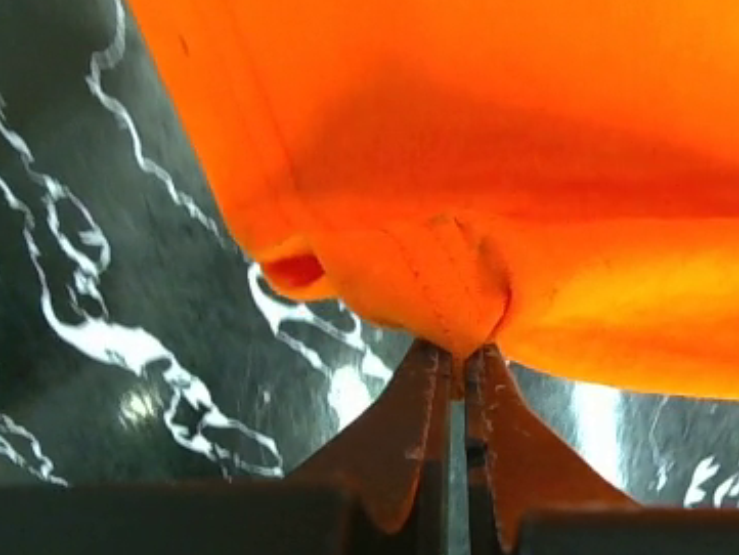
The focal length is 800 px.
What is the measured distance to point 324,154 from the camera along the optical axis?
0.186 metres

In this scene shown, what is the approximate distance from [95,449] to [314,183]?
12.1 cm

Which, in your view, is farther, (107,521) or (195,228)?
(195,228)

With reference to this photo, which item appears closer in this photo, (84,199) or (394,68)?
(394,68)

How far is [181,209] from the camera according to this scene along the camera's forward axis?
204 millimetres

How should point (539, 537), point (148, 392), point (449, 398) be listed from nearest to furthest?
point (539, 537), point (449, 398), point (148, 392)

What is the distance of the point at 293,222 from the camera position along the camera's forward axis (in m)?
0.194

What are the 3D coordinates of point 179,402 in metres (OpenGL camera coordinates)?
(-0.055, -0.036, -0.243)

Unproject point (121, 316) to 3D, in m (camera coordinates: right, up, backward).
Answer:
(-0.066, -0.010, -0.224)

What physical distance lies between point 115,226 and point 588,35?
0.406ft

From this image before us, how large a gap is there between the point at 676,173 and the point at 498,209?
45 mm

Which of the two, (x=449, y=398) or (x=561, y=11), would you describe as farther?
(x=561, y=11)

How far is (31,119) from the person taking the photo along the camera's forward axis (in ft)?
0.626

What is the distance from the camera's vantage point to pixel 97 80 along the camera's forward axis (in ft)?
0.607

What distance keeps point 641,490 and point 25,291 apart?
20.2cm

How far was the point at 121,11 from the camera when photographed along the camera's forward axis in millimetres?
176

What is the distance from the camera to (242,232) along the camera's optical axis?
20.2 centimetres

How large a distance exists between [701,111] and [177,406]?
16.7cm

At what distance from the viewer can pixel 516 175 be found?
7.17 inches

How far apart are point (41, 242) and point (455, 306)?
0.116 metres

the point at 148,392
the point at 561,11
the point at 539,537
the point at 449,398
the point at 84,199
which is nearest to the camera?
the point at 539,537

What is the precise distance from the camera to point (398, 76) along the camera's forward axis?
17.6 centimetres

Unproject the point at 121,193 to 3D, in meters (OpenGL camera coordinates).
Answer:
(-0.059, 0.021, -0.202)
